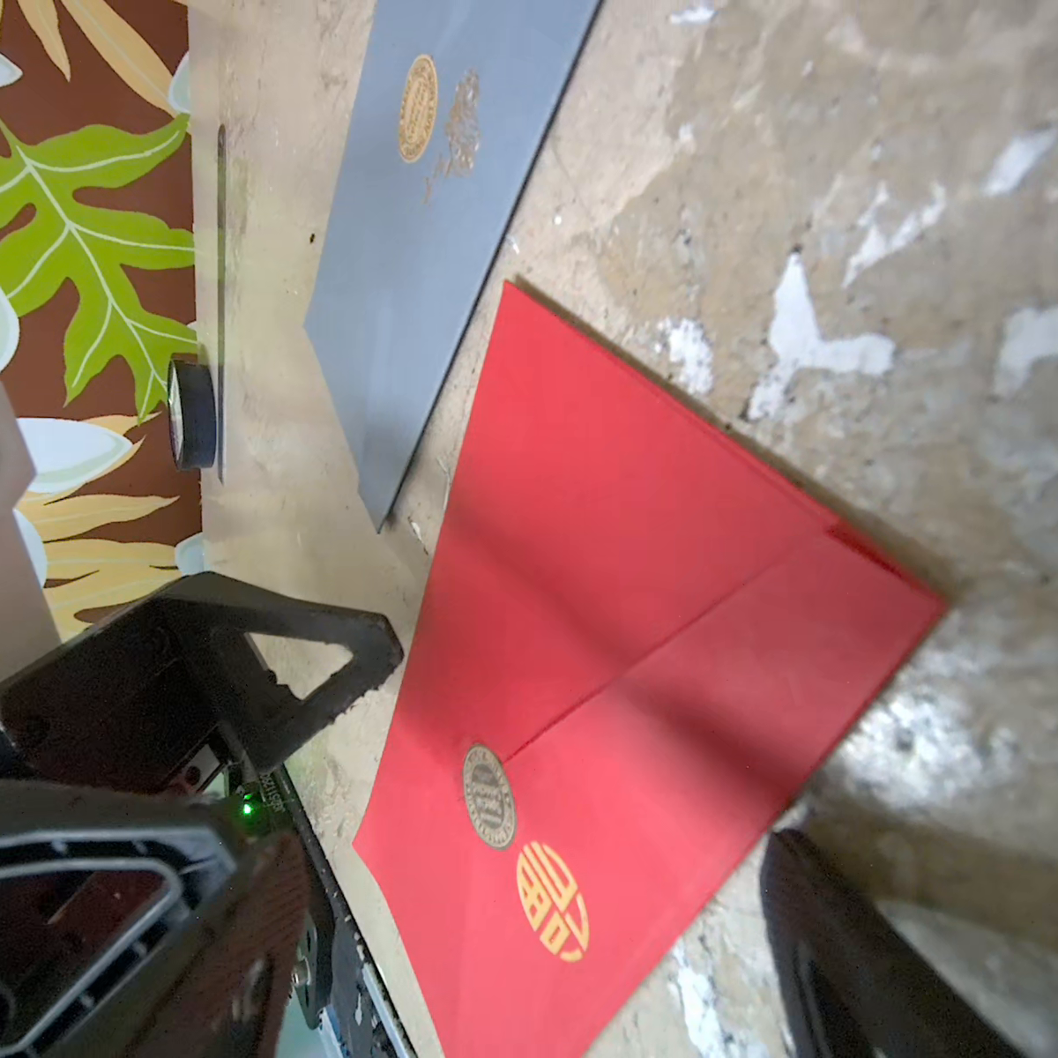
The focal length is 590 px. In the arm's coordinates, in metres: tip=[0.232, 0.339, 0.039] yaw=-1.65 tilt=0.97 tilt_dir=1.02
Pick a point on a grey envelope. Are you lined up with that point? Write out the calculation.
Grey envelope: pixel (420, 218)
Going straight down, the gripper lands at: (661, 803)
Offset right in the image ≈ -0.090 m
Offset up in the image ≈ 0.128 m
Image right, in the arm's axes = (cos(yaw), sin(yaw)) = (cos(-1.65), sin(-1.65)) = (-0.079, -0.997)
Image up, in the arm's axes = (-sin(yaw), cos(yaw)) = (0.997, -0.079)
Move = offset right × image right + offset up × image up = -0.090 × (-0.079, -0.997) + 0.128 × (0.997, -0.079) = (0.135, 0.080) m
Goal = tip + move = (0.232, 0.339) + (0.135, 0.080) = (0.367, 0.419) m
Length of the move = √(0.135² + 0.080²) = 0.157 m
Lined up (within 0.02 m)? 0.157 ≥ 0.02, so no
